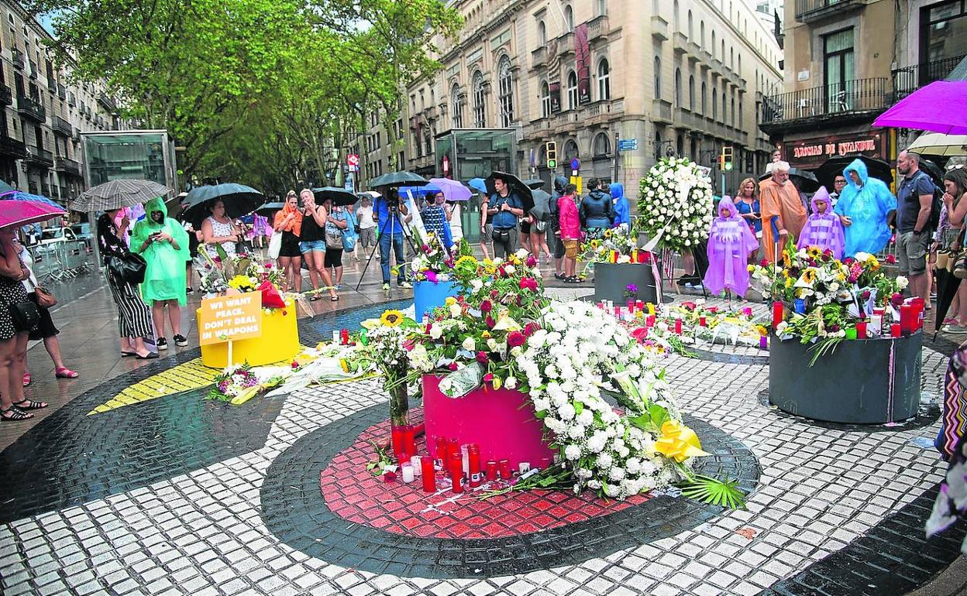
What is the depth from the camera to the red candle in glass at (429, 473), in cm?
394.9
